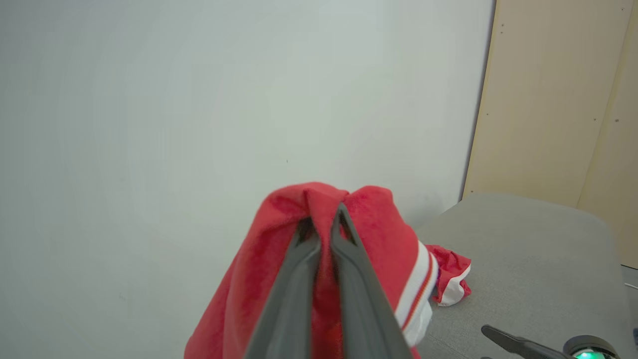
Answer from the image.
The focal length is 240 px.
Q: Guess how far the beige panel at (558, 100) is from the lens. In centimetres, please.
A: 115.2
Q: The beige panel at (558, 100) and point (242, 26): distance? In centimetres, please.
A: 150.3
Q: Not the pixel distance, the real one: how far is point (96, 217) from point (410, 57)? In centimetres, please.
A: 106.7
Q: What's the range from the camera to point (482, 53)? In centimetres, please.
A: 138.3
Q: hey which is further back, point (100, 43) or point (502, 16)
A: point (502, 16)
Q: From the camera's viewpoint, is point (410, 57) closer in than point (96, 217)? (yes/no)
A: no
